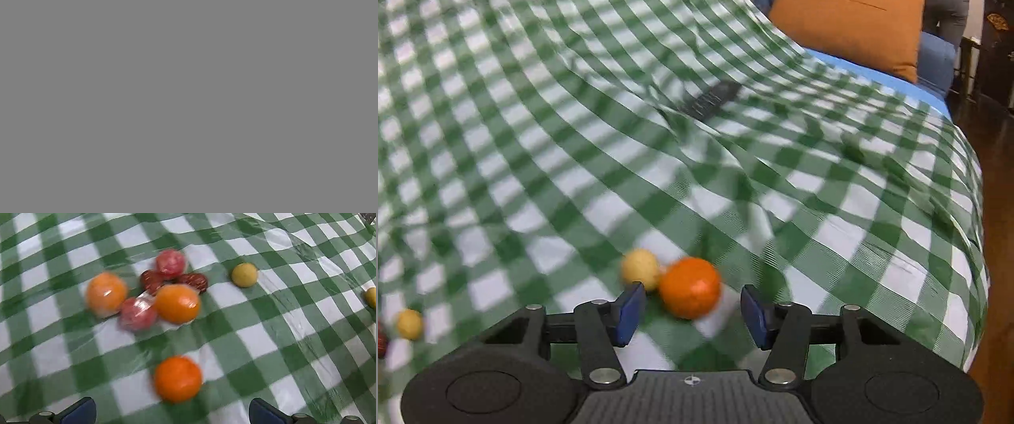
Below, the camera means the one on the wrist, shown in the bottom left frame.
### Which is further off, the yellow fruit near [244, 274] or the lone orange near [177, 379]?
yellow fruit

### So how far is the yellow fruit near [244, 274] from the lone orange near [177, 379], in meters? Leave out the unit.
0.134

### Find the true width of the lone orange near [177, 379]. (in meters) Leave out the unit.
0.039

